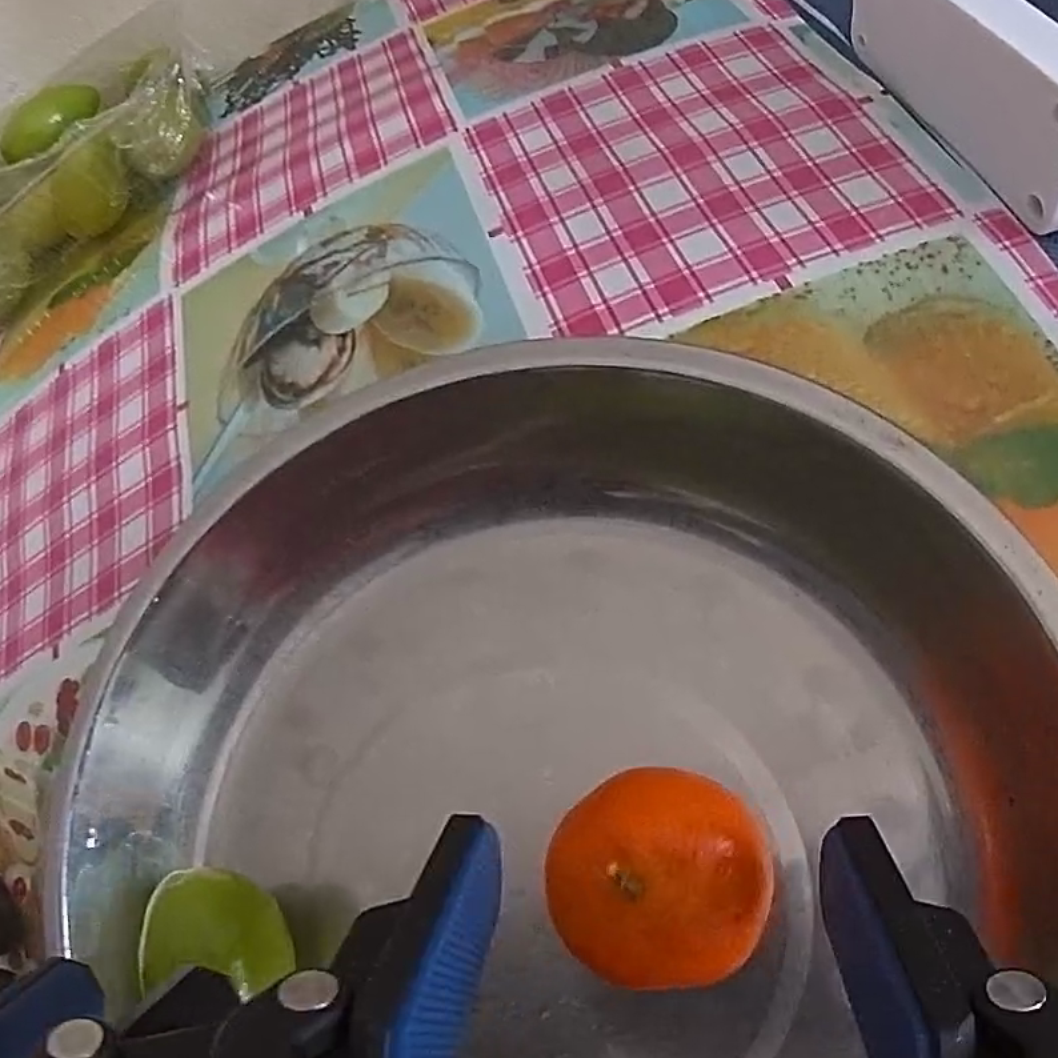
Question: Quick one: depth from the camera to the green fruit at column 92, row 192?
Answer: 26.5 cm

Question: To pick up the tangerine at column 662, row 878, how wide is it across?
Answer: 3.9 cm

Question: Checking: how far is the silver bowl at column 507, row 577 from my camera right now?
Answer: 18.7 cm

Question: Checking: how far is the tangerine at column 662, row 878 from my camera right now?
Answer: 12.6 cm

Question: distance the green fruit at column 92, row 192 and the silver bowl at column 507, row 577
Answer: 29.1 cm

